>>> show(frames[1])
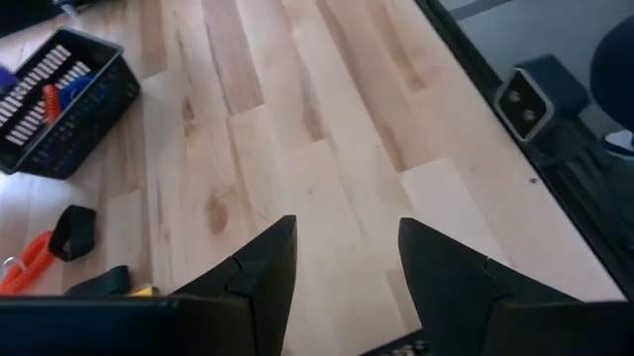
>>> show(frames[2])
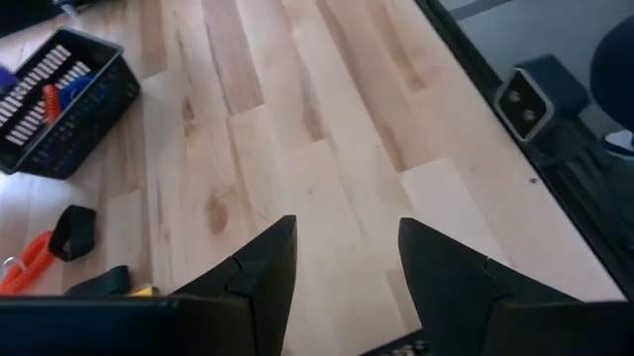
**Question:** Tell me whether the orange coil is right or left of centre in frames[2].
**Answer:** left

